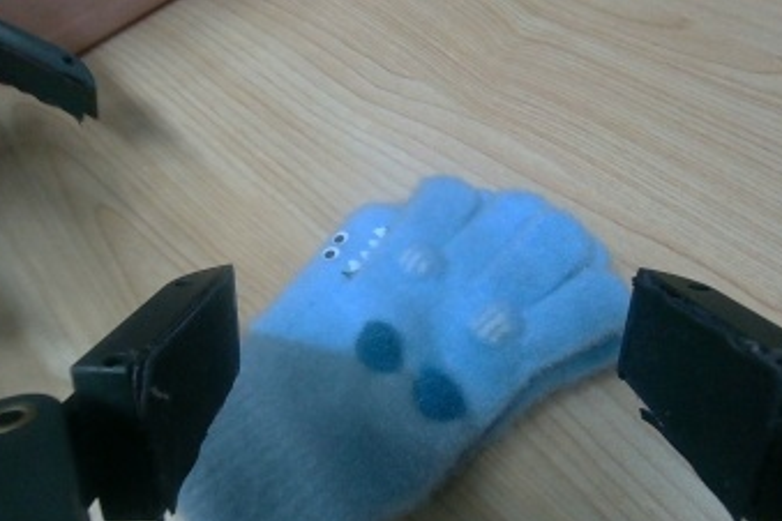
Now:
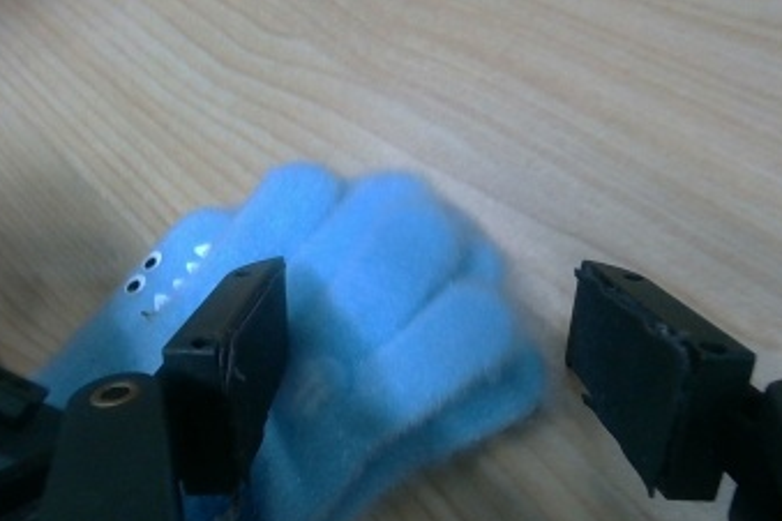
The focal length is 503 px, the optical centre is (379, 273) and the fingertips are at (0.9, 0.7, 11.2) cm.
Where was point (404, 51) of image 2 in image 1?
[507, 97]
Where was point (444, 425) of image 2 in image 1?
[572, 366]
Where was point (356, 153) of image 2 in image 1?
[475, 169]
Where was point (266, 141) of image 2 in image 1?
[402, 157]
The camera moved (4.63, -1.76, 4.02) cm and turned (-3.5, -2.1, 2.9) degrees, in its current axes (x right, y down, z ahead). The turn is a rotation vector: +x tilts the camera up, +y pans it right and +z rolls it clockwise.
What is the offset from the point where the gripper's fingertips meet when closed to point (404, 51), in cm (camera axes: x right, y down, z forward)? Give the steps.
Match in image 1: (507, 97)
Lens distortion: small
Without the rotation = (507, 97) rotated by (3.5, 2.1, -2.9) degrees = (520, 53)
Shift in x = 520 - 404 = 116 px
Pixels from centre = 520 - 379 = 141 px
Depth = (focal length * move right - pixels from centre * move ahead) / shift = (503 * 4.63 - 141 * 4.02) / 116 = (2328.89 - 566.82) / 116 = 1762.07 / 116 = 15.2 cm
Right of the camera = (x - centre x) * depth / focal length = (404 - 379) * 15.2 / 503 = 0.8 cm
Down from the camera = (y - centre y) * depth / focal length = (51 - 273) * 15.2 / 503 = -6.7 cm
From the fingertips = (right, down, depth) - fingertips = (0.8, -6.7, 15.2) - (0.9, 0.7, 11.2) = (-0.1, -7.4, 4.0) cm
Between the fingers? no
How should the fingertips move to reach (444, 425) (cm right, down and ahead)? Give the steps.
Match in image 1: (572, 366)
Lens distortion: small
Without the rotation = (572, 366) rotated by (3.5, 2.1, -2.9) degrees = (595, 325)
Shift in x = 595 - 444 = 151 px
Pixels from centre = 595 - 379 = 216 px
Depth = (focal length * move right - pixels from centre * move ahead) / shift = (503 * 4.63 - 216 * 4.02) / 151 = (2328.89 - 868.32) / 151 = 1460.57 / 151 = 9.7 cm
Right of the camera = (x - centre x) * depth / focal length = (444 - 379) * 9.7 / 503 = 1.3 cm
Down from the camera = (y - centre y) * depth / focal length = (425 - 273) * 9.7 / 503 = 2.9 cm
From the fingertips = (right, down, depth) - fingertips = (1.3, 2.9, 9.7) - (0.9, 0.7, 11.2) = (0.4, 2.2, -1.5) cm
Between the fingers? maybe
